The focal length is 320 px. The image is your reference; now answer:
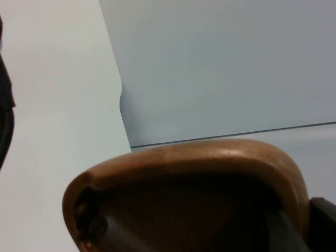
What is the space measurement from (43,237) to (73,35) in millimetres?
324

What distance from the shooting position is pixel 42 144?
466mm

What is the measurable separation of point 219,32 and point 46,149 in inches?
12.89

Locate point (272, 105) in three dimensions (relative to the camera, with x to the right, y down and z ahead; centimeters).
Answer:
(17.0, -4.9, 52.3)

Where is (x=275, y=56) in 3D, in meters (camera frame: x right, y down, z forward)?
(0.168, -0.123, 0.502)

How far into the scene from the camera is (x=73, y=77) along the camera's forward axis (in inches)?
20.86

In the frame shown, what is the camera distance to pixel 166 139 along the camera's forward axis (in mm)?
623

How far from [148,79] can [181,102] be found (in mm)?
80

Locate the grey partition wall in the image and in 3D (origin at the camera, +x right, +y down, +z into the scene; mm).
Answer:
(221,68), at (91, -111, 540)

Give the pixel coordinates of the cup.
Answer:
(193, 194)

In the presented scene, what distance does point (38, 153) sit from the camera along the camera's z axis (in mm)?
459

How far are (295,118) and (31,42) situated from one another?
0.419 meters

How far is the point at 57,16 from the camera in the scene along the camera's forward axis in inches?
20.41

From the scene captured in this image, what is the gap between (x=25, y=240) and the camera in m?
0.427

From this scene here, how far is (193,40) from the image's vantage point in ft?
1.790

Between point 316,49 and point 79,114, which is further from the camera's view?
point 79,114

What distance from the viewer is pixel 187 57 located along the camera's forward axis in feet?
1.833

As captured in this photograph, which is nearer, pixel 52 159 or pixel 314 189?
pixel 52 159

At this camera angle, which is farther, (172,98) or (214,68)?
(172,98)
